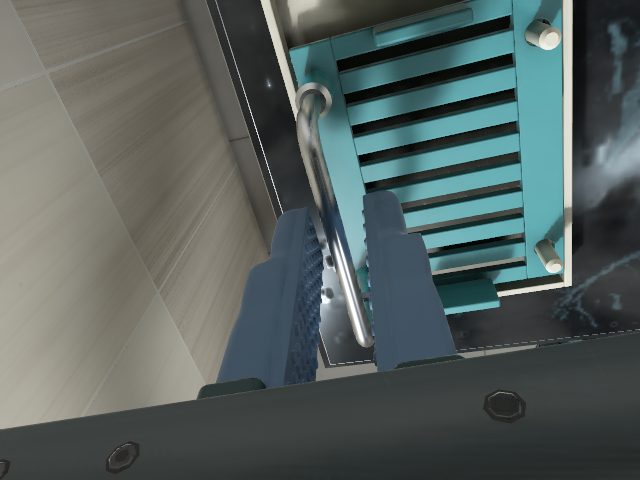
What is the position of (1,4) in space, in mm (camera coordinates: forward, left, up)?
(473, 320, 237)

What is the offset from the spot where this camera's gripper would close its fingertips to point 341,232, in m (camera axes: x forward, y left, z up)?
(-0.016, 0.001, -0.002)

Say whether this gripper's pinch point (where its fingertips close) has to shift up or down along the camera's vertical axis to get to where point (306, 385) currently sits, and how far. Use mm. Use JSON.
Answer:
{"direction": "down", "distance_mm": 25}

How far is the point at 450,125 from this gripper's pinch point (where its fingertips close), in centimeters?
5.3

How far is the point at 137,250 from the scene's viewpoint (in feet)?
2.086

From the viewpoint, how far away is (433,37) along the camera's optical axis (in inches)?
6.18

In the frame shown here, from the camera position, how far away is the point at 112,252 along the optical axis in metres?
0.582

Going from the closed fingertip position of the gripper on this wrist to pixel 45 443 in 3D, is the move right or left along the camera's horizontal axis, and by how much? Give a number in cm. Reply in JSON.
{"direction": "left", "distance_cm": 4.8}

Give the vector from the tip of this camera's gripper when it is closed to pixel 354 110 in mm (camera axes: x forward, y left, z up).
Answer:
(10, -5, 40)

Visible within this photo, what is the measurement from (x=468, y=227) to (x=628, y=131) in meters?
0.066

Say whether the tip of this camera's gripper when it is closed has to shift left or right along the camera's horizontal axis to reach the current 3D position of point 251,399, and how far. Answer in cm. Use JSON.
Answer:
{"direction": "left", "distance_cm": 1.7}

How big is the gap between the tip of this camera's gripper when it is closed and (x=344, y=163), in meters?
0.031

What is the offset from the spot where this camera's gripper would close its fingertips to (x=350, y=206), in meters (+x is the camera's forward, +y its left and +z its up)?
(0.029, -0.005, 0.009)

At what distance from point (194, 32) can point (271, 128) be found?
2.876ft

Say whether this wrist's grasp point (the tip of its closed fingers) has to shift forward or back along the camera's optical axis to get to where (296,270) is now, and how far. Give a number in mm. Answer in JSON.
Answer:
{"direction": "back", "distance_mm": 34}

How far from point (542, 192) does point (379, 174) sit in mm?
60

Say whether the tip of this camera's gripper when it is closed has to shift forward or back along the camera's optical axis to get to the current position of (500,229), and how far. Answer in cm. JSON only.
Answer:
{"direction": "forward", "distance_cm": 2.9}

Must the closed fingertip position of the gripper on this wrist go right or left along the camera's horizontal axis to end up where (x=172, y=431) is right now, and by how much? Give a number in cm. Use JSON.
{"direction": "left", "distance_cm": 2.8}

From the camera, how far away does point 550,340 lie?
226mm

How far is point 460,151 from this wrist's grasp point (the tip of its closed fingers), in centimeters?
5.3
